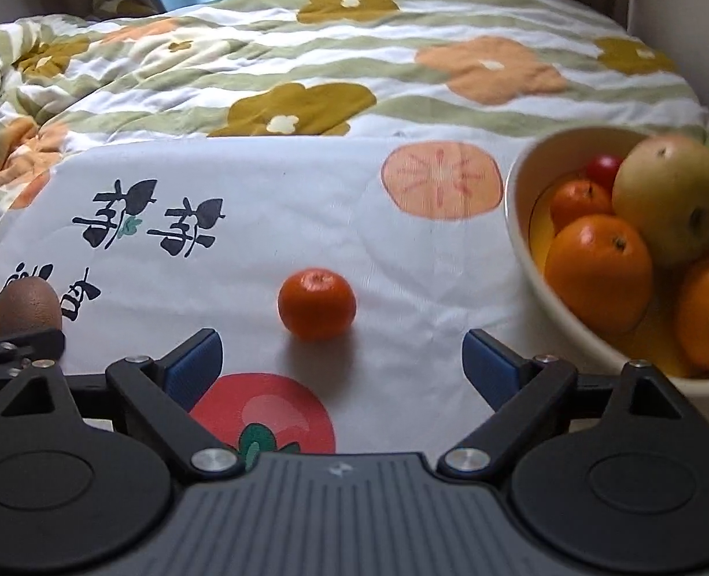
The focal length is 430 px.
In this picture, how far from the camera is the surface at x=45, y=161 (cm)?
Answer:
Its depth is about 68.0 centimetres.
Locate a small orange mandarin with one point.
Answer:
x=316, y=304
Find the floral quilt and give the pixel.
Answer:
x=274, y=69
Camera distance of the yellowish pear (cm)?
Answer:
16.6 centimetres.
